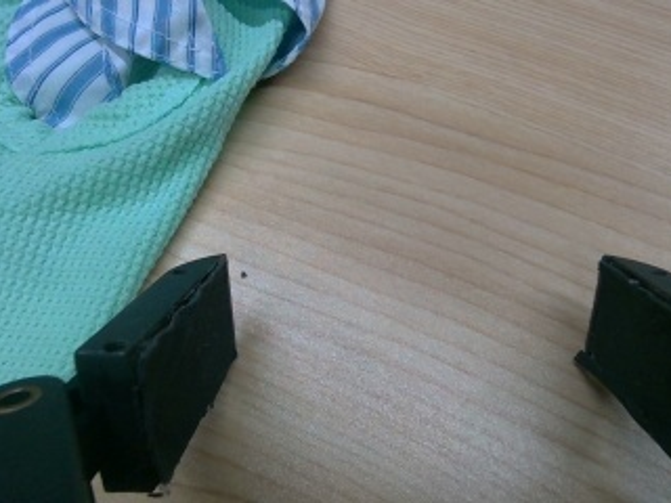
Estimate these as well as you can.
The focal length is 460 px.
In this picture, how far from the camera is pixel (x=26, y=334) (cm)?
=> about 10.6 cm
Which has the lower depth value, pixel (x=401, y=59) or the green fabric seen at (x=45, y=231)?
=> the green fabric seen at (x=45, y=231)
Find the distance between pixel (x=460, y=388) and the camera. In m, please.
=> about 0.094 m
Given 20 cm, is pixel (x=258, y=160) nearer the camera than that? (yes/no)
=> yes
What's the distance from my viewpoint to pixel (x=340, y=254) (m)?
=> about 0.112 m
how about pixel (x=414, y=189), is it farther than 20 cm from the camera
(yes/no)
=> no
